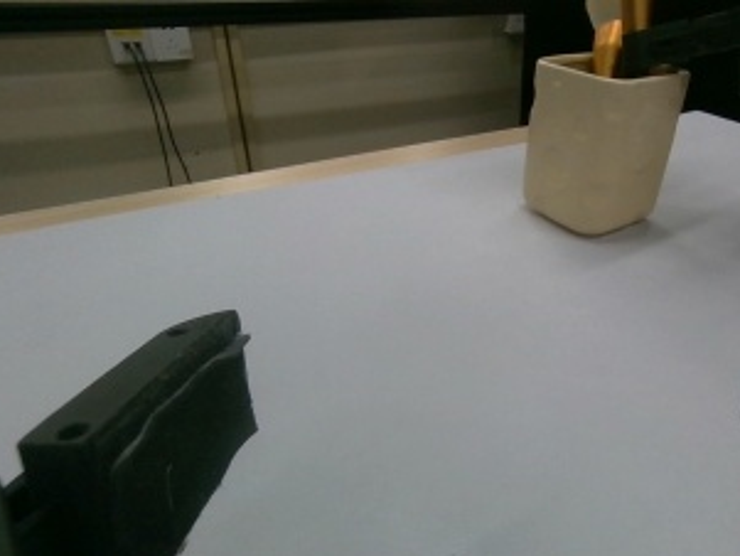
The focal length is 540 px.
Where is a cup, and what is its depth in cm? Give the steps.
Pixel: (603, 119)
Opposite edges: (584, 232), (611, 79)
Apparent span = √((611 - 584)² + (232 - 79)²) = 155 px
True span ≈ 10.1 cm
Depth = focal length × true span / apparent span = 540 × 10.1 / 155 = 35.2 cm
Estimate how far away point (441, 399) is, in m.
0.249
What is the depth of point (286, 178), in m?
0.511
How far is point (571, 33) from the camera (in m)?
1.279
